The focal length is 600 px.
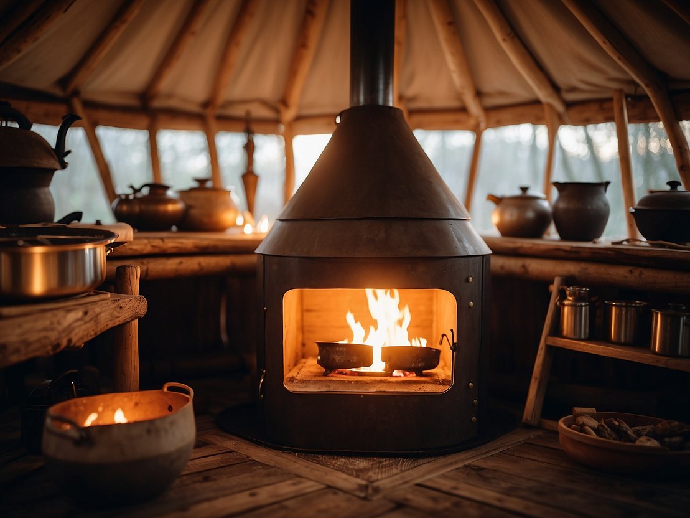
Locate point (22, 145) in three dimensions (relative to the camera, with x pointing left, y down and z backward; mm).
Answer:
(1297, -456, -2397)

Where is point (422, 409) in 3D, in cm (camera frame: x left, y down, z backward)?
(-32, 62, -248)

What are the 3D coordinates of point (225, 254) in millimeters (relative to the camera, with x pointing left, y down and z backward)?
(702, -27, -3528)

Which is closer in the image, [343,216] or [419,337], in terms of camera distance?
[343,216]

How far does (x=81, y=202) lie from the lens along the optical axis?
30.3 feet

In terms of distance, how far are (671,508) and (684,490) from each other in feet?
0.62

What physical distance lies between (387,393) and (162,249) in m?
1.50

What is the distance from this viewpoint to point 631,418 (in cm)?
260

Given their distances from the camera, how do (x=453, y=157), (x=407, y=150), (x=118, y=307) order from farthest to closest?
1. (x=453, y=157)
2. (x=407, y=150)
3. (x=118, y=307)

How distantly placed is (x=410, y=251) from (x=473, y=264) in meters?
0.31

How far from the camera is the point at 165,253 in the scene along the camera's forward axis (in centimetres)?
328

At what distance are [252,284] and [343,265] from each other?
1733mm

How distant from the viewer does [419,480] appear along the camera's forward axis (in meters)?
2.22

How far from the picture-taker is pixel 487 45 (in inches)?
148

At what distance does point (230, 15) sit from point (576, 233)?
2.42 meters

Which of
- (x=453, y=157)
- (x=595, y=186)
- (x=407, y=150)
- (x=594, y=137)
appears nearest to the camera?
(x=407, y=150)

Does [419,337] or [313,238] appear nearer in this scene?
[313,238]

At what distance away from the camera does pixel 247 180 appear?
13.7 ft

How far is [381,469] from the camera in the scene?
232 cm

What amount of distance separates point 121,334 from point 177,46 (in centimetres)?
211

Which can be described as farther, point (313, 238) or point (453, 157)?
point (453, 157)

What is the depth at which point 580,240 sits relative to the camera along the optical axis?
3.30 metres

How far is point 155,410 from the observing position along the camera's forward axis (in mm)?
2231
